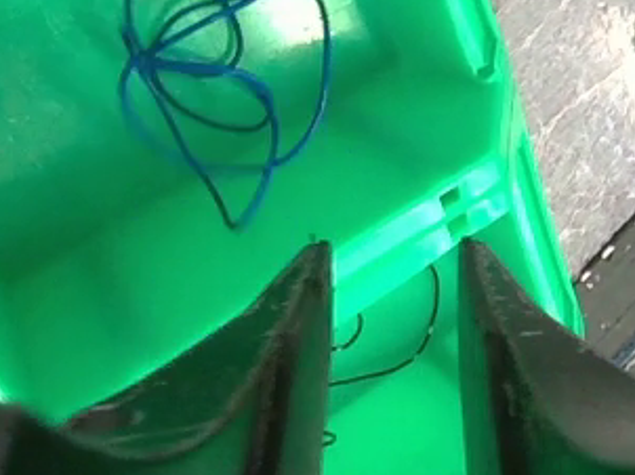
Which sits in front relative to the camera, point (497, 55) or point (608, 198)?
point (497, 55)
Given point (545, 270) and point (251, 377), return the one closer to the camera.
point (251, 377)
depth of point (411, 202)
21.5 centimeters
